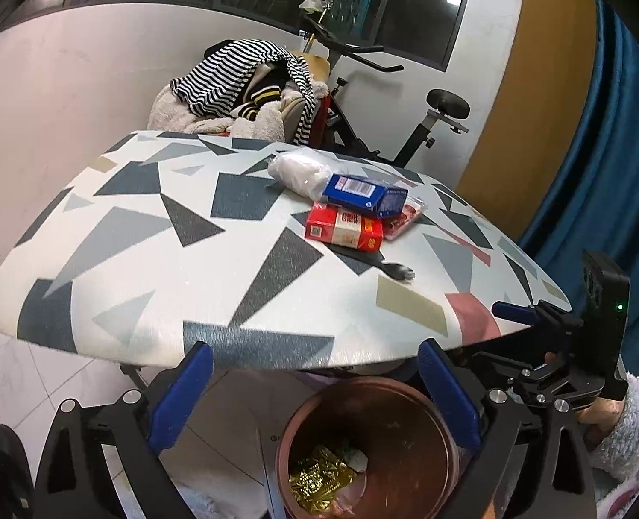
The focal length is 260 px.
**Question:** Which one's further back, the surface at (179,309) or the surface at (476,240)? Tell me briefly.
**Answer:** The surface at (476,240) is the more distant one.

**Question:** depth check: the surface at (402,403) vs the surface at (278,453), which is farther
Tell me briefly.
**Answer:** The surface at (402,403) is farther.

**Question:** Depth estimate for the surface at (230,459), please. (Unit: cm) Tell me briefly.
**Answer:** The depth is 44.8 cm.

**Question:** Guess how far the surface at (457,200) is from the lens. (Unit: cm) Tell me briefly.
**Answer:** It's roughly 66.5 cm from the lens.

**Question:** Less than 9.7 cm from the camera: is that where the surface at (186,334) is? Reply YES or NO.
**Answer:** NO

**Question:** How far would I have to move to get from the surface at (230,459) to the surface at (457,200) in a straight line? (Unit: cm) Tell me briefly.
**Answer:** About 89.2 cm.

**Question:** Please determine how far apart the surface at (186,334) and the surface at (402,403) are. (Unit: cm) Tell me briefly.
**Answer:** Somewhere around 33.7 cm.

